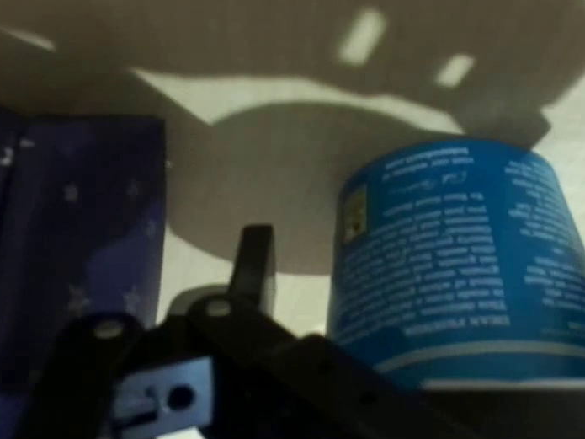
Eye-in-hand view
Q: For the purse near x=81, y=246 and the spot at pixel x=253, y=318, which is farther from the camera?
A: the purse near x=81, y=246
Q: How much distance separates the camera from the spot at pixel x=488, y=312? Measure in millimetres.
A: approximately 132 millimetres
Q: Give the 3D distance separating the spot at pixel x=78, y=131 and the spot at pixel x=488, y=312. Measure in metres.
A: approximately 0.097 metres
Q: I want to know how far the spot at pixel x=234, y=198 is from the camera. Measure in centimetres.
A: approximately 20.5 centimetres
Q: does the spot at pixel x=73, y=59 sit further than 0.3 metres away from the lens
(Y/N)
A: N
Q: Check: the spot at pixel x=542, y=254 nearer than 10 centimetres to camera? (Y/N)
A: N
